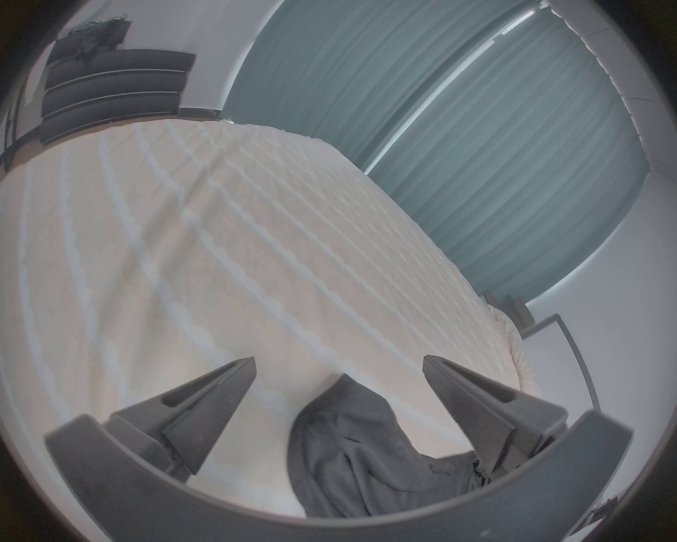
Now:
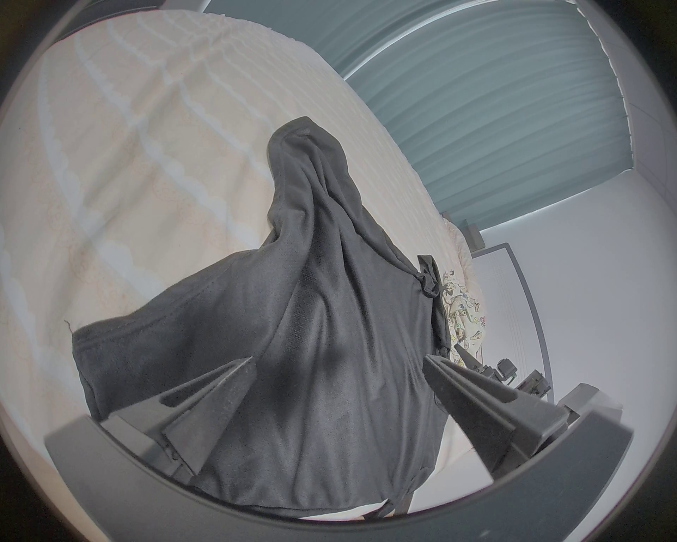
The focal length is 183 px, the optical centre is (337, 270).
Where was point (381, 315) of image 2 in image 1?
out of view
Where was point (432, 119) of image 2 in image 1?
[462, 198]
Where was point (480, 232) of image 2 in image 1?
[526, 305]
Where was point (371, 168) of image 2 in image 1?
[420, 336]
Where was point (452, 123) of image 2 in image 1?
[484, 198]
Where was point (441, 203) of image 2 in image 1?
[482, 284]
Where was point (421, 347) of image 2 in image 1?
out of view
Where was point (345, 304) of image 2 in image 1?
out of view
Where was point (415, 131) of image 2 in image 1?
[447, 215]
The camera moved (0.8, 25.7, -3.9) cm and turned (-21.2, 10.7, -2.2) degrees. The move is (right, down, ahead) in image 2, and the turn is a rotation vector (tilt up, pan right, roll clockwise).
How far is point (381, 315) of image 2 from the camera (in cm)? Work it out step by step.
In image 1: out of view, so can't triangulate
Depth ≈ 23.7 cm
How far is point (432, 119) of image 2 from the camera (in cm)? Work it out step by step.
In image 1: (462, 198)
Lens distortion: too large to triangulate
Depth ≈ 98.9 cm
